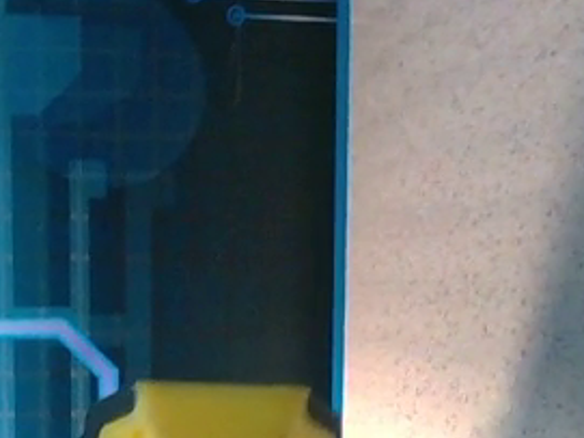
Is pixel (54, 39) nearer the camera than pixel (455, 313), or is it the reverse? Format: JSON
Answer: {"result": "pixel (455, 313)"}
the depth at pixel (130, 160)? [centimetres] Format: JSON
Answer: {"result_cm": 78.4}
What's the distance from my viewpoint to pixel (227, 283)? [centimetres] Format: JSON
Answer: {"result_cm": 80.0}
Estimate the distance from the camera to pixel (466, 227). [centimetres] Format: JSON
Answer: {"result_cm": 52.7}
What's the range from the camera to pixel (505, 363)? [centimetres] Format: JSON
Answer: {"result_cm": 47.2}
What's the distance to pixel (481, 387) from the camera position? [centimetres] Format: JSON
Answer: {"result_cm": 49.6}
Between pixel (130, 160) and pixel (455, 313), how far is it? [centimetres] Format: JSON
Answer: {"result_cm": 37.0}
Measure how far pixel (505, 363) and pixel (227, 283) are from each other. [centimetres] Format: JSON
Answer: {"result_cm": 37.4}
